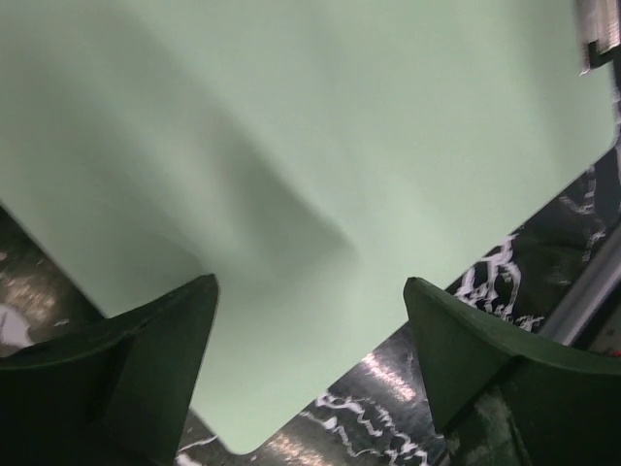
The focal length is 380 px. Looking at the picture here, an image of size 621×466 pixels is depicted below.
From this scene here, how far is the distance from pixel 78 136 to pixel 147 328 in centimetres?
7.2

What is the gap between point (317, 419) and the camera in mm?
197

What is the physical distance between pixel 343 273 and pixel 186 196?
0.08m

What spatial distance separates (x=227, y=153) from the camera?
0.14 metres

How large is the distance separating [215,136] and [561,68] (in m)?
0.21

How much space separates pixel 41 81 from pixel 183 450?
6.04 inches

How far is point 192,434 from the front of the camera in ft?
0.54

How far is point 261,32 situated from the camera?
0.459 feet

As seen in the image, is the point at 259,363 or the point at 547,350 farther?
the point at 259,363

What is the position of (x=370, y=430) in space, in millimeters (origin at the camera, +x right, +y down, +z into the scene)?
(34, 112, 217)

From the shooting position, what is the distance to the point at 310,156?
160 millimetres

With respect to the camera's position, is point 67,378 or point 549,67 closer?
point 67,378

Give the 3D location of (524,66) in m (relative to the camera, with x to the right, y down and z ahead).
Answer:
(0.116, -0.093, 0.205)

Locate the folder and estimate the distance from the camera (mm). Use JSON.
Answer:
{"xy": [291, 146], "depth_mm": 155}

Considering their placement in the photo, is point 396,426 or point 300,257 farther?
point 396,426

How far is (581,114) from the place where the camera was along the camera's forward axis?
0.24 m

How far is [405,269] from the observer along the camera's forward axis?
19.9 cm

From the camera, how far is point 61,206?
0.407 feet
